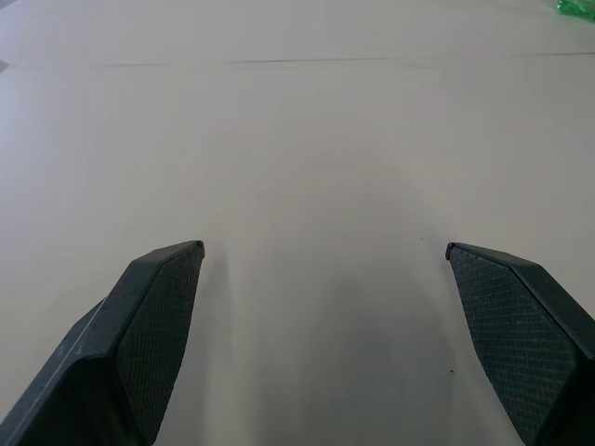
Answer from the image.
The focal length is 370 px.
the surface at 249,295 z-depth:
11.2 cm
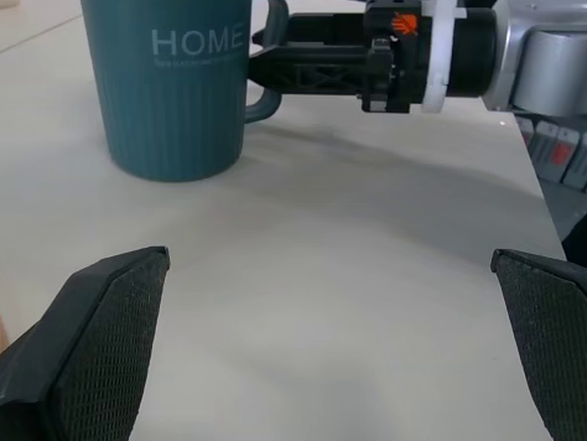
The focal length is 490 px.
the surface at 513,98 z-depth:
25.8 cm
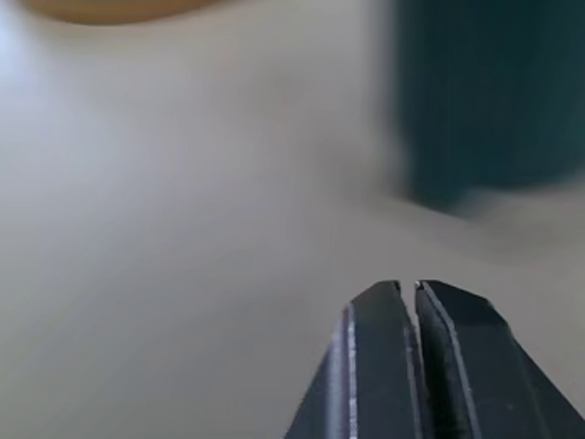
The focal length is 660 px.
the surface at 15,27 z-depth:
28.3 cm
